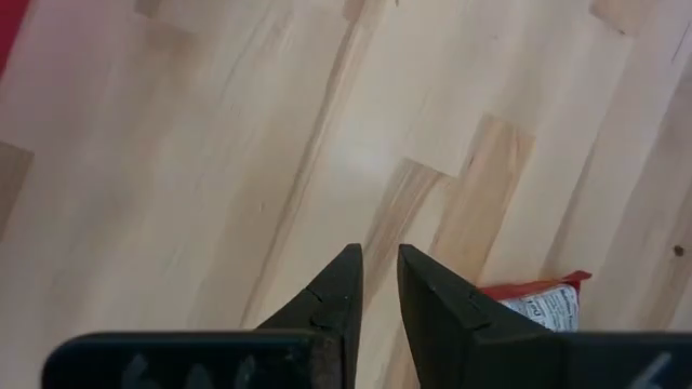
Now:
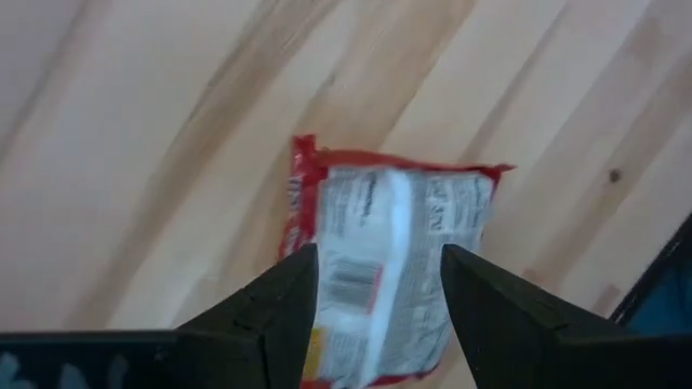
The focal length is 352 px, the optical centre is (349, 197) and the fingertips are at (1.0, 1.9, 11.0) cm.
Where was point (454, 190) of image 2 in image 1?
[548, 305]
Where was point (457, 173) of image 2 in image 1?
[546, 290]
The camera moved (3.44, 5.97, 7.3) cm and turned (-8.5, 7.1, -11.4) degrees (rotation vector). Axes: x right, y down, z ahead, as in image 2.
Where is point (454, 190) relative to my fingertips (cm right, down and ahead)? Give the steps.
Match in image 1: (548, 305)
Lens distortion: small
Corrected for the turn = (548, 305) rotated by (8.5, -7.1, 11.4) degrees = (470, 275)
Shift in y = 275 − 190 = 85 px
Pixels from centre = 275 − 197 = 78 px
Depth = (focal length × move down − pixels from centre × move ahead) / shift = (352 × 5.97 − 78 × 7.3) / 85 = (2101.44 − 569.4) / 85 = 1532.04 / 85 = 18.0 cm
Right of the camera = (x − centre x) × depth / focal length = (454 − 349) × 18.0 / 352 = 5.4 cm
Down from the camera = (y − centre y) × depth / focal length = (190 − 197) × 18.0 / 352 = -0.4 cm
Offset = (right, down, depth) − fingertips = (5.4, -0.4, 18.0) − (1.0, 1.9, 11.0) = (4.4, -2.3, 7.0) cm
Between the fingers? no
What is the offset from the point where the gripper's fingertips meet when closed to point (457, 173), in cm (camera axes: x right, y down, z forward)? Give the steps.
Match in image 1: (546, 290)
Lens distortion: small
Corrected for the turn = (546, 290) rotated by (8.5, -7.1, 11.4) degrees = (472, 262)
Shift in y = 262 − 173 = 89 px
Pixels from centre = 262 − 197 = 65 px
Depth = (focal length × move down − pixels from centre × move ahead) / shift = (352 × 5.97 − 65 × 7.3) / 89 = (2101.44 − 474.5) / 89 = 1626.94 / 89 = 18.3 cm
Right of the camera = (x − centre x) × depth / focal length = (457 − 349) × 18.3 / 352 = 5.6 cm
Down from the camera = (y − centre y) × depth / focal length = (173 − 197) × 18.3 / 352 = -1.2 cm
Offset = (right, down, depth) − fingertips = (5.6, -1.2, 18.3) − (1.0, 1.9, 11.0) = (4.6, -3.1, 7.3) cm
Between the fingers? no
